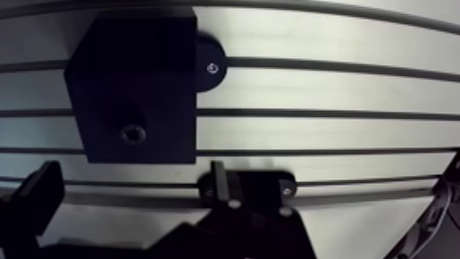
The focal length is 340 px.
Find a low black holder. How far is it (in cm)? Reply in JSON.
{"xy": [146, 62], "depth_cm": 18.5}
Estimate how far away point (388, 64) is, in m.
0.25
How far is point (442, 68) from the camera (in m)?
0.25
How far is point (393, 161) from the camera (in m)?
0.34
